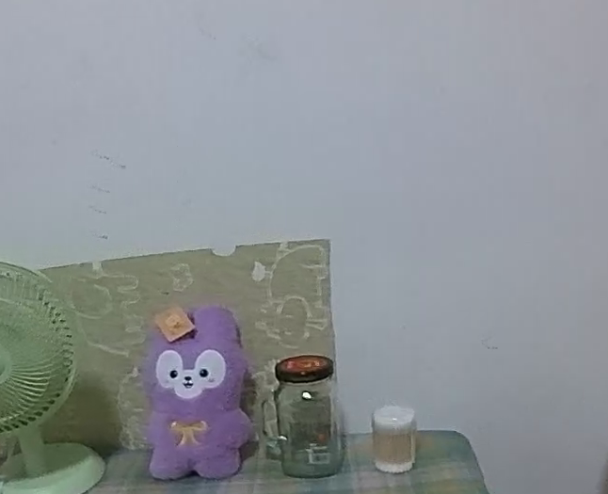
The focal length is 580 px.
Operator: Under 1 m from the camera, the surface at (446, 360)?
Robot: Yes.
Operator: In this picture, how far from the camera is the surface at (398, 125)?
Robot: 0.761 m.
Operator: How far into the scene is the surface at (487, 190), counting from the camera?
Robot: 0.768 m.
